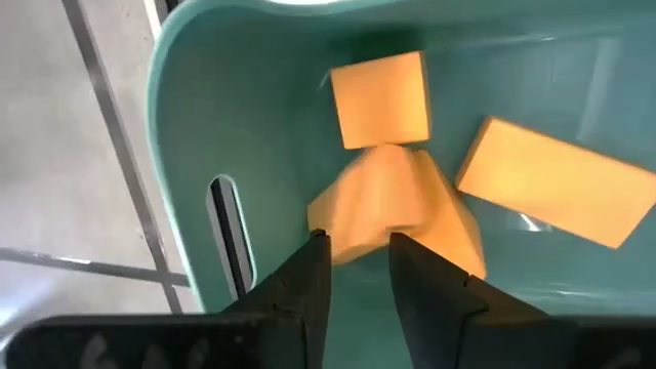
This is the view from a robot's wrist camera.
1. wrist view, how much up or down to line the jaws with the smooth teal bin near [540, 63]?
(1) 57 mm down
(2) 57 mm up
2
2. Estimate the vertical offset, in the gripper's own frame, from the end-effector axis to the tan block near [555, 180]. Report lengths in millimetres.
16 mm up
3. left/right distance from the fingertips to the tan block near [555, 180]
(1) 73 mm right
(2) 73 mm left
1
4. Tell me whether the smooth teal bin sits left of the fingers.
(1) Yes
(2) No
2
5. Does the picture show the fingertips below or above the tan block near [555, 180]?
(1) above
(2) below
2
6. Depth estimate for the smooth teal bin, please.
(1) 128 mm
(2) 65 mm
1
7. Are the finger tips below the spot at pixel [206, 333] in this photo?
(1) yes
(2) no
2
